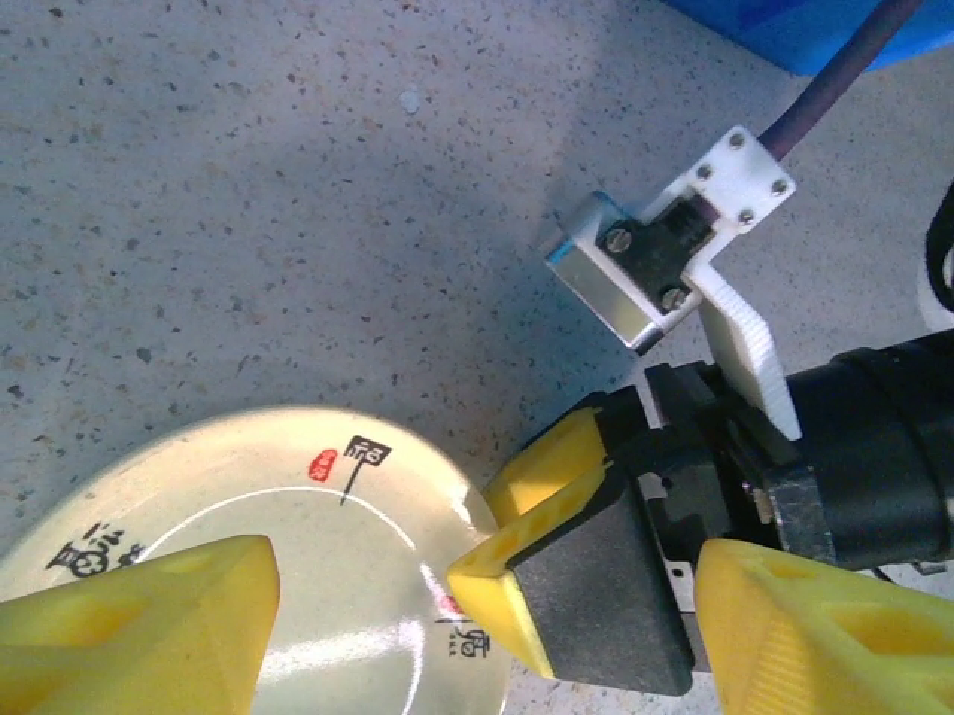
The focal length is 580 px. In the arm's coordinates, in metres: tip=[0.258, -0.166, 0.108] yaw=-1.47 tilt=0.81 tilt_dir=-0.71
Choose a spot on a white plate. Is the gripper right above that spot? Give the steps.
White plate: at (365, 513)
Going straight down, the gripper lands at: (295, 487)
Gap right in the image ≈ 0.023 m
Gap up in the image ≈ -0.011 m
Image right, in the arm's axes = (cos(yaw), sin(yaw)) = (cos(-1.47), sin(-1.47)) = (0.101, -0.995)
Image up, in the arm's axes = (-sin(yaw), cos(yaw)) = (0.995, 0.101)
Move = gap right × image right + gap up × image up = 0.023 × (0.101, -0.995) + (-0.011) × (0.995, 0.101) = (-0.009, -0.024) m
Goal = tip + move = (0.258, -0.166) + (-0.009, -0.024) = (0.249, -0.190) m
Length of the move = √((-0.009)² + (-0.024)²) = 0.026 m
Lined up (within 0.02 m)? 0.026 ≥ 0.02, so no
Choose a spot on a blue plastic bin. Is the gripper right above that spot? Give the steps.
Blue plastic bin: at (796, 33)
Going straight down, the gripper lands at: (295, 487)
Gap right in the image ≈ 0.240 m
Gap up in the image ≈ 0.208 m
Image right, in the arm's axes = (cos(yaw), sin(yaw)) = (cos(-1.47), sin(-1.47)) = (0.101, -0.995)
Image up, in the arm's axes = (-sin(yaw), cos(yaw)) = (0.995, 0.101)
Move = gap right × image right + gap up × image up = 0.240 × (0.101, -0.995) + 0.208 × (0.995, 0.101) = (0.231, -0.218) m
Goal = tip + move = (0.258, -0.166) + (0.231, -0.218) = (0.489, -0.384) m
Length of the move = √(0.231² + (-0.218)²) = 0.318 m
Lined up (within 0.02 m)? 0.318 ≥ 0.02, so no
